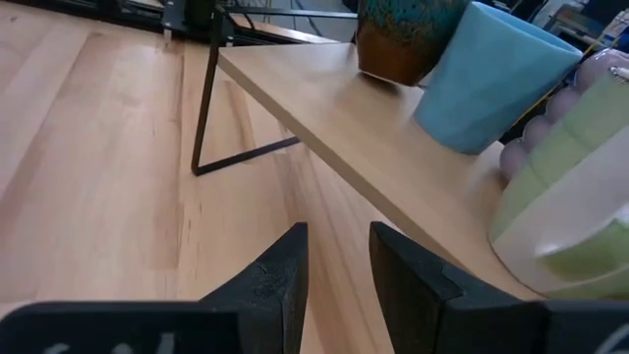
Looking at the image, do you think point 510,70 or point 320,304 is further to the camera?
point 320,304

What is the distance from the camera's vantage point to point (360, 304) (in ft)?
1.007

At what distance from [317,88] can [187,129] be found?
0.212 metres

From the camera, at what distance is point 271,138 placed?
453mm

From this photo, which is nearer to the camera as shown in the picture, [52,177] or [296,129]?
[296,129]

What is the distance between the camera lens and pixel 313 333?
27.1 cm

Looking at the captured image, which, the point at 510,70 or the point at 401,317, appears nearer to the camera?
the point at 401,317

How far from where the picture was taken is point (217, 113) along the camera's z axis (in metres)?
0.453

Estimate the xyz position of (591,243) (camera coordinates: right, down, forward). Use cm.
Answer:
(10.0, 2.3, 11.3)

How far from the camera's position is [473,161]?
0.890 ft

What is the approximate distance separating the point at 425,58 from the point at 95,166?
0.334m

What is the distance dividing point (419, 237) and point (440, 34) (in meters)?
0.173

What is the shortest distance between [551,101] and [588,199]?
127mm

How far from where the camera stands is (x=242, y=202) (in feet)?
1.152

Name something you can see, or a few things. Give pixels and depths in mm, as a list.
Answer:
- dark mug [403, 35]: 264 mm

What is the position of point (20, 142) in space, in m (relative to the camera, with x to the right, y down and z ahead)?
(-0.289, -0.037, 0.312)

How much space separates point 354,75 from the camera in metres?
0.324

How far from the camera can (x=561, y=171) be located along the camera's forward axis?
14.6 cm
